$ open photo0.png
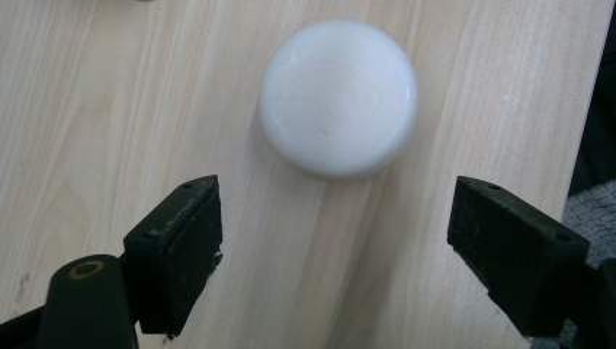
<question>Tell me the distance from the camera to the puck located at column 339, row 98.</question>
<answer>The puck located at column 339, row 98 sits about 4.8 inches away.</answer>
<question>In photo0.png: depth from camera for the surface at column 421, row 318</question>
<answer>That's 5.8 inches.</answer>
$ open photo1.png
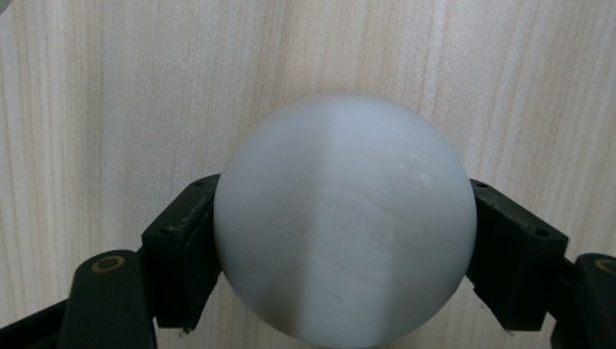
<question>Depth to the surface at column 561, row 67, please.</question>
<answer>Approximately 3.9 inches.</answer>
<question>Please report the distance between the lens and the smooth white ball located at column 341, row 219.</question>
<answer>Maybe 2.6 inches.</answer>
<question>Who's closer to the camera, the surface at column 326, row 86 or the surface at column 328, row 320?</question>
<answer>Closer: the surface at column 328, row 320</answer>
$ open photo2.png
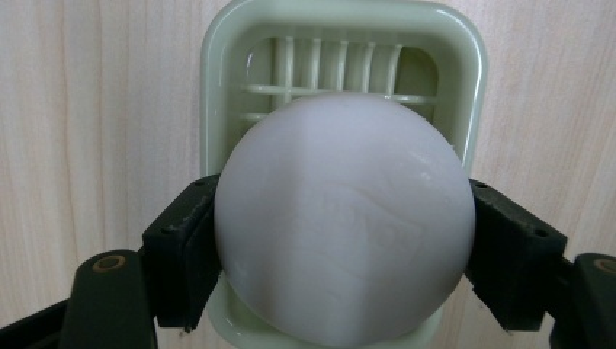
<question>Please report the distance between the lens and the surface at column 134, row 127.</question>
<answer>That's 5.1 inches.</answer>
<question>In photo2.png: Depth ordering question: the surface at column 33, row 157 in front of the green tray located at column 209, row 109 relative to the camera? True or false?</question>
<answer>false</answer>
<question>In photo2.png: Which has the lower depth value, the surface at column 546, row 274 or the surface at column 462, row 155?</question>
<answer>the surface at column 546, row 274</answer>
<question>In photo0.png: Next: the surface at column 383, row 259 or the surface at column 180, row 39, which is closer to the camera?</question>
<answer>The surface at column 383, row 259 is the nearer one.</answer>
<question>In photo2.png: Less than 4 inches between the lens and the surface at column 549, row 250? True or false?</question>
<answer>true</answer>
